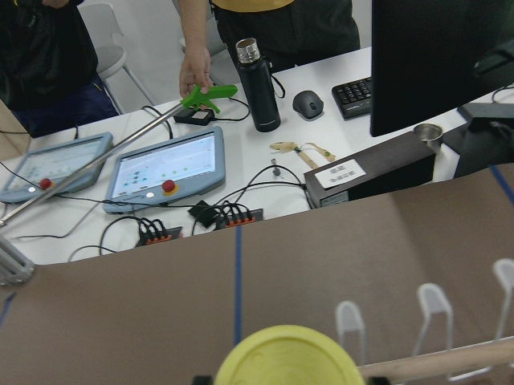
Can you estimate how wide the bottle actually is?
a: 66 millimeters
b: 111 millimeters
a

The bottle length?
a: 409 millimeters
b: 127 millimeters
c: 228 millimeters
c

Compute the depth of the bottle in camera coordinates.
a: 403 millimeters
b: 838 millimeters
b

